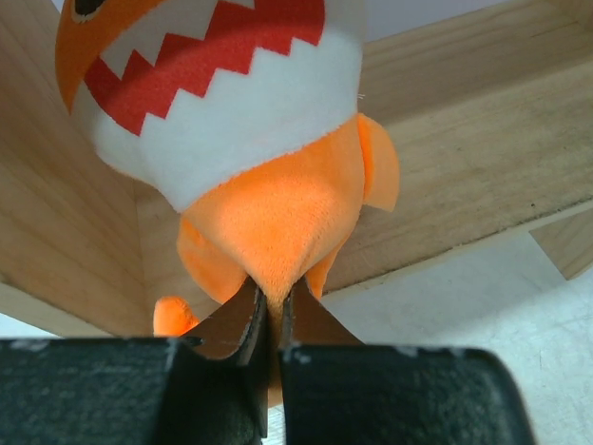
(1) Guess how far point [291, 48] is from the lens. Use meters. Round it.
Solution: 0.11
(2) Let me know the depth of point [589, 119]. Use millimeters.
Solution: 248
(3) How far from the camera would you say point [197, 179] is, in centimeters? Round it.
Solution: 12
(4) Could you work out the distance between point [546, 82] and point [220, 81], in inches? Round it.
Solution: 10
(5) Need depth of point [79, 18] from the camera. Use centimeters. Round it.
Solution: 12
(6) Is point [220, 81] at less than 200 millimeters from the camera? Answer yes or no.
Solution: Yes.
